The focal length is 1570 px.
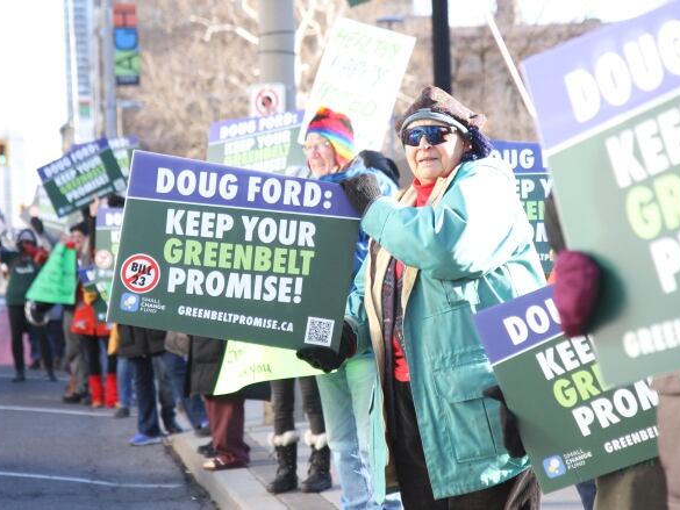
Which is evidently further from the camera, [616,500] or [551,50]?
[616,500]

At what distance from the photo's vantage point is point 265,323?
602 cm

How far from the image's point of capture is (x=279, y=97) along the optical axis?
12.7 metres

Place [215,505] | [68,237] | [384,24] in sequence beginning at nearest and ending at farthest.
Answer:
1. [215,505]
2. [68,237]
3. [384,24]

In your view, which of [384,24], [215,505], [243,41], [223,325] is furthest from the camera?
[243,41]

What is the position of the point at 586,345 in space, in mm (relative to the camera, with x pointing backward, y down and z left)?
(-4525, 262, -711)

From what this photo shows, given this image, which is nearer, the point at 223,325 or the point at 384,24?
the point at 223,325

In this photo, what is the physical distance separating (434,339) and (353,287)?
1496 millimetres

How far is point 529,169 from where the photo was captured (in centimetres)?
818

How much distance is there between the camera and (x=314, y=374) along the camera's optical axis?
7.48m

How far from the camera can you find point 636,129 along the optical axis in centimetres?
328

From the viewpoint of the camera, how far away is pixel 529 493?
5.06 m

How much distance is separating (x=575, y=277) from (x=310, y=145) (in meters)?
3.95

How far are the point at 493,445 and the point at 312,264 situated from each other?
1429 mm

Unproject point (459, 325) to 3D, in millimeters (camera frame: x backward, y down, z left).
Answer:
(-4882, 221, -373)

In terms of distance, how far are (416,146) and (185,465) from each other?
20.1ft

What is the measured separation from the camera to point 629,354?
323 centimetres

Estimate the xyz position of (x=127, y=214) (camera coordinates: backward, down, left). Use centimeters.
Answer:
(-599, -16, 81)

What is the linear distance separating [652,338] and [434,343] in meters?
1.72

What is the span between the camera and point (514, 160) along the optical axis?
26.8 ft

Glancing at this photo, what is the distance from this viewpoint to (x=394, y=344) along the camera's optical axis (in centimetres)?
514

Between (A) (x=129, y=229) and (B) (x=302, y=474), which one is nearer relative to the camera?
(A) (x=129, y=229)

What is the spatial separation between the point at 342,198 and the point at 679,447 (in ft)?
8.68
